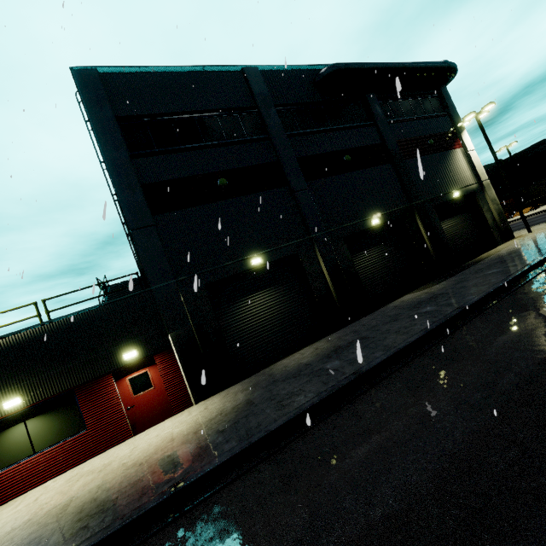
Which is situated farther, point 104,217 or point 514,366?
point 514,366

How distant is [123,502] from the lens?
19.2 ft

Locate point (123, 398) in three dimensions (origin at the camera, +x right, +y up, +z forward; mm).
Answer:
(-5557, -4671, 10133)

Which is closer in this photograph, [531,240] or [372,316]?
[372,316]

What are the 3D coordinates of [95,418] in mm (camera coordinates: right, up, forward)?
(-6246, -5132, 9633)

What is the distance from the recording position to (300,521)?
399 cm

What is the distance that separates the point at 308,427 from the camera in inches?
247

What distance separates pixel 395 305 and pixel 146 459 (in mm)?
12232

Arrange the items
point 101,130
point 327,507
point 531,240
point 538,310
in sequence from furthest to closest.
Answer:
point 531,240
point 101,130
point 538,310
point 327,507

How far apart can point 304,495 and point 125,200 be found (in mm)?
11536

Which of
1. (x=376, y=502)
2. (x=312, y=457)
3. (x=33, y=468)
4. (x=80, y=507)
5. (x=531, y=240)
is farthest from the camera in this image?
(x=531, y=240)

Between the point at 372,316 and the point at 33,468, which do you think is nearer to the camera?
the point at 33,468

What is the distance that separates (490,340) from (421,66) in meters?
20.5

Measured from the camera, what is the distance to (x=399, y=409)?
18.8ft

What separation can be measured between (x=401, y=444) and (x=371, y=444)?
1.77 ft

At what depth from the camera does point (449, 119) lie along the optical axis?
2108 cm

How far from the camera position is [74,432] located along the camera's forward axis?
9445 millimetres

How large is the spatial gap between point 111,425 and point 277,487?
7.80 meters

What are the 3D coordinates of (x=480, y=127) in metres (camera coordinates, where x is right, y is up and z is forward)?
(15.84, 11.09, 20.81)

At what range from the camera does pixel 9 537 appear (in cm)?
626

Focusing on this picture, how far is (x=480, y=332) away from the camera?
7.81m

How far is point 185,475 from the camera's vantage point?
591cm

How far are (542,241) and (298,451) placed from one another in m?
18.8
